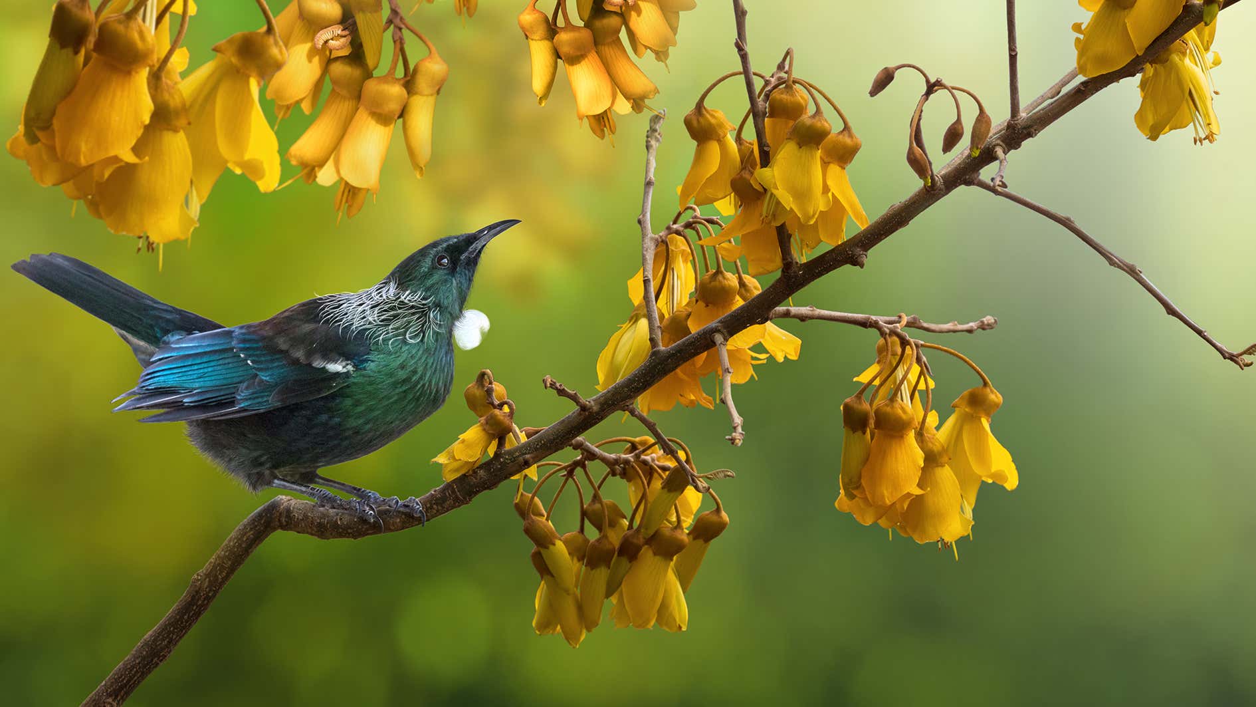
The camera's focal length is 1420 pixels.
The physical width of the cluster of yellow blossoms at (918,451) comes out to ten centimetres.
The direct distance between the thin twig at (650,231) and the tree branch at (1120,267) works out to twenty-three centimetres.
In this image, the depth of the cluster of yellow blossoms at (918,451) is roughly sixty-seven centimetres.
When the tree branch at (1120,267) and the tui bird are compared by camera distance, the farther is the tui bird.
Judging from the image, the thin twig at (650,231) is about twelve centimetres long.
The tui bird is roughly eleven centimetres across.
